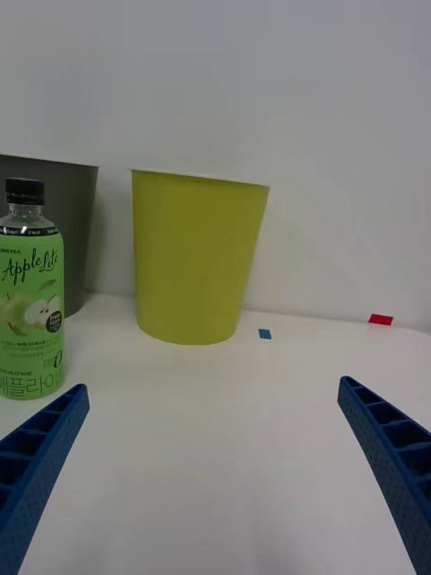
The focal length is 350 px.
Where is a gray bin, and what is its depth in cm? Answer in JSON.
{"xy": [69, 196], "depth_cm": 46.8}
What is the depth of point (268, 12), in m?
0.505
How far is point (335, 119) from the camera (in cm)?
55.5
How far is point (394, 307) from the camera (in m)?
0.667
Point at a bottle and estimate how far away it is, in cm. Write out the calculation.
Location: (31, 276)
Endpoints: (31, 180), (31, 398)
Span in pixels = 398 - 180 = 218 px
Actual span: about 20.5 cm
Depth = focal length * actual span / span in pixels = 350 * 20.5 / 218 = 32.9 cm
